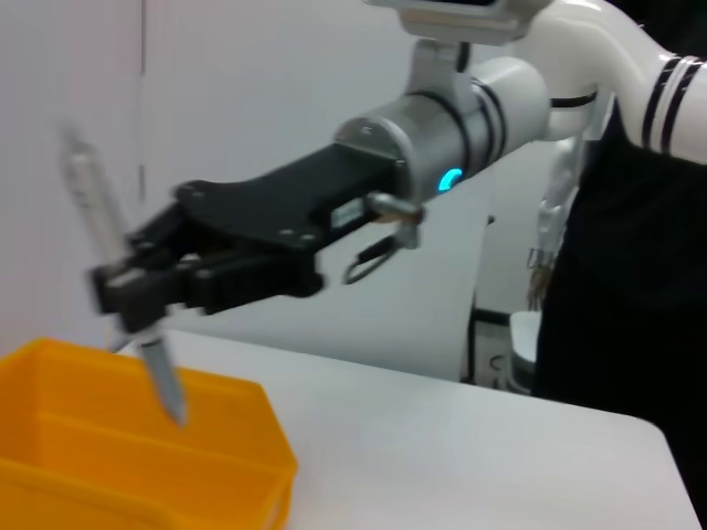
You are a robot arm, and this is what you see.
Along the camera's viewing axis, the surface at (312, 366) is 0.769 m out.
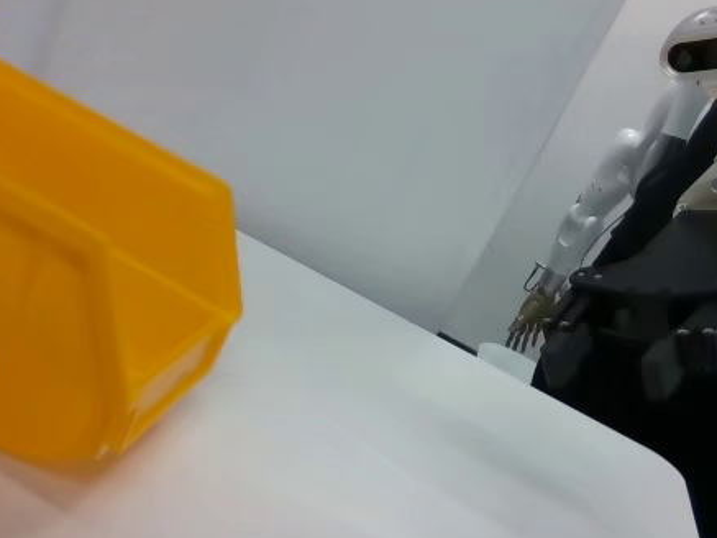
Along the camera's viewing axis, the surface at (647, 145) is 2.268 m out.
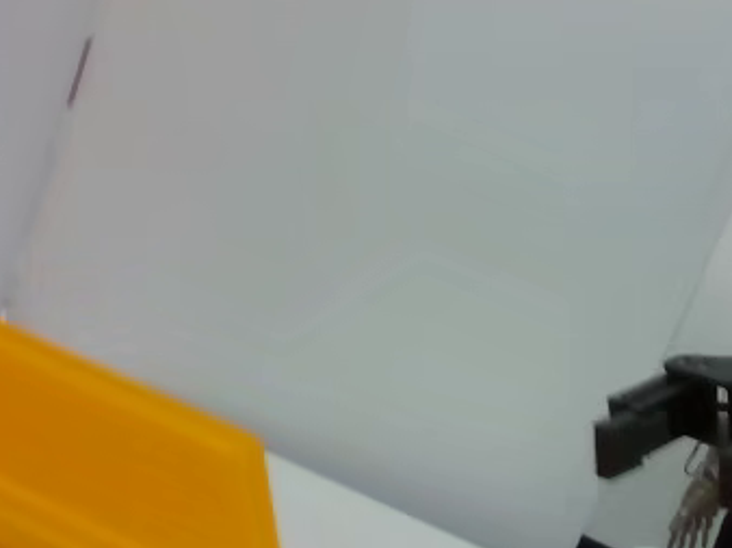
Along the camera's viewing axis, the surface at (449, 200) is 0.794 m out.
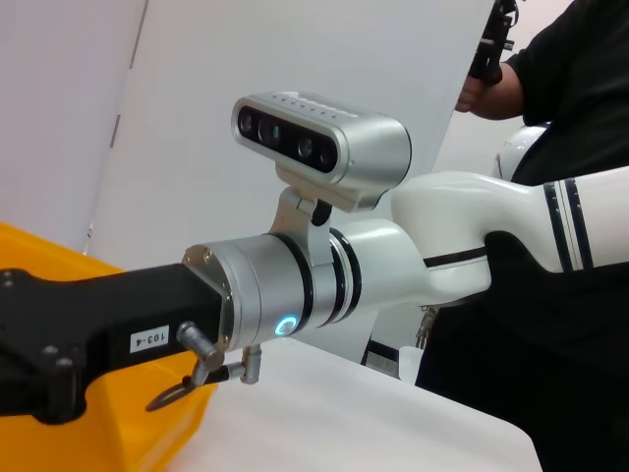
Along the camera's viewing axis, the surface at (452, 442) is 0.632 m out.
